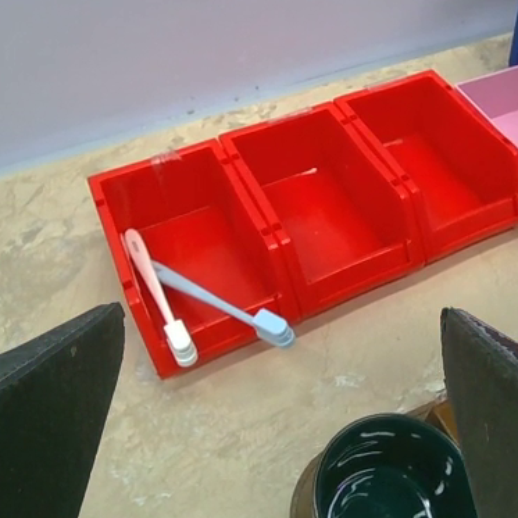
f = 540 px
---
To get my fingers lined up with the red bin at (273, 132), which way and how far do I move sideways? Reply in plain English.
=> Seen from the wrist camera, the red bin at (273, 132) is offset from the fingertips by 0.024 metres left.
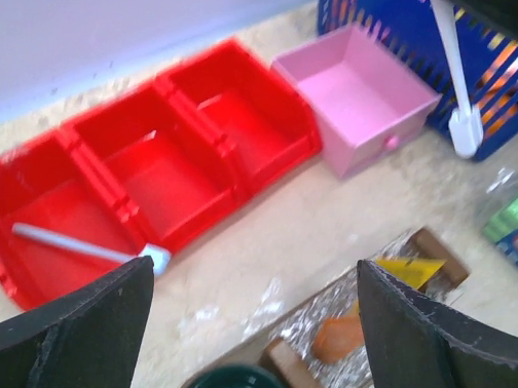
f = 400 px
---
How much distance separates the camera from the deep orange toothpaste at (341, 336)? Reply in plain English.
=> The camera sees the deep orange toothpaste at (341, 336) at a depth of 0.268 metres.
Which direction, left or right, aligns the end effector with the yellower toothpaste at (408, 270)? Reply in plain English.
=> For alignment with the yellower toothpaste at (408, 270), the direction of travel is right.
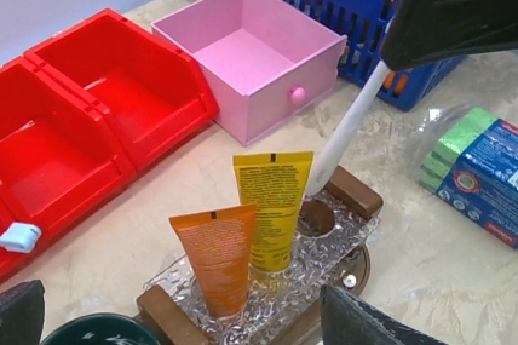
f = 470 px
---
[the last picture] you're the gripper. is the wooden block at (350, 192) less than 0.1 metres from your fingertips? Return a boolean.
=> false
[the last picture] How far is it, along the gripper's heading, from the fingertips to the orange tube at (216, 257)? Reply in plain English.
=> Depth-wise, along the approach, the orange tube at (216, 257) lies in front of the fingers by 0.084 metres.
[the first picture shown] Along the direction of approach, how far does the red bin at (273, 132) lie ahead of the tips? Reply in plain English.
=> The gripper's remaining advance to be level with the red bin at (273, 132) is 0.336 metres.
